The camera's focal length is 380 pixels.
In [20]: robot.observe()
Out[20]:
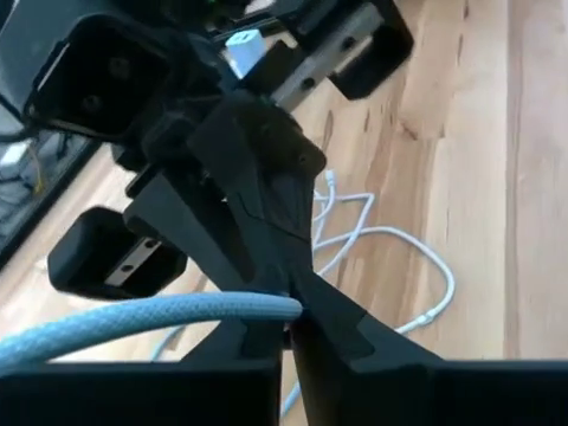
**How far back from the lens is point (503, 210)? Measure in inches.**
About 10.8in

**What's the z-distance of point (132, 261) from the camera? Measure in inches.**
About 7.1in

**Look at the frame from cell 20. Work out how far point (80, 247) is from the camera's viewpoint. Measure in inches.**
About 6.4in

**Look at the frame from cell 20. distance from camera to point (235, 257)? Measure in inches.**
About 5.2in

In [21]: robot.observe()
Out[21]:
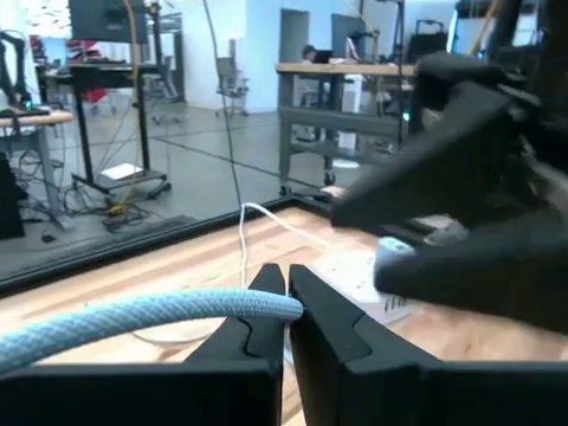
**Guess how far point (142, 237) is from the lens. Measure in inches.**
About 23.3in

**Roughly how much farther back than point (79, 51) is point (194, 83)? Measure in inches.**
About 85.7in

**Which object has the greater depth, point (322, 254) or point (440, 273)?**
Point (322, 254)

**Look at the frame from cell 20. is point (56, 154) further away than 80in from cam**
Yes

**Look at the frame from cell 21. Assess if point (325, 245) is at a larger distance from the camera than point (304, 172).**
No

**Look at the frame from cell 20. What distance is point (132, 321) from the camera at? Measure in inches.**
About 2.6in

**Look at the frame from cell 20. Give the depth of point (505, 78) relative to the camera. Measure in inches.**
About 13.9in

